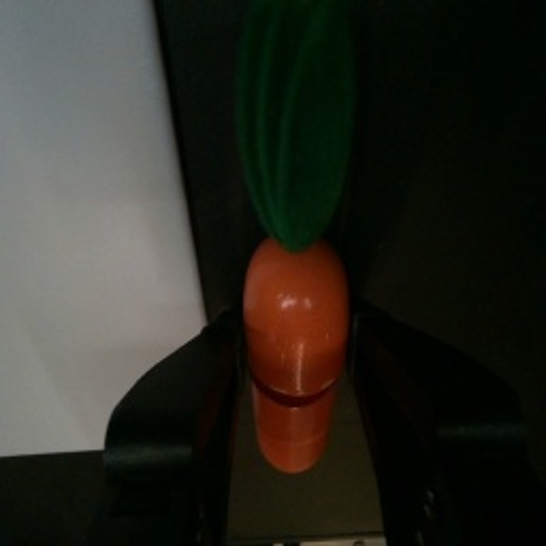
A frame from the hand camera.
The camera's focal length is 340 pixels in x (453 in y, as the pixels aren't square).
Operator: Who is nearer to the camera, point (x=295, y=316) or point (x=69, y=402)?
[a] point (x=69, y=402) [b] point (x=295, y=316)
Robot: [b] point (x=295, y=316)
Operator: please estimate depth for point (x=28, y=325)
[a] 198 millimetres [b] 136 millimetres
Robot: [b] 136 millimetres
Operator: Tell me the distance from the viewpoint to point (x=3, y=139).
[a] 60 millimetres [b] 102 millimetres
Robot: [b] 102 millimetres
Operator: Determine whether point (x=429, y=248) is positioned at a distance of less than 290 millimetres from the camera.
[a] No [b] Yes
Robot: [b] Yes
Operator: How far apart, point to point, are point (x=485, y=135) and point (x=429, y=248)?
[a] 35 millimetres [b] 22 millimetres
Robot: [a] 35 millimetres
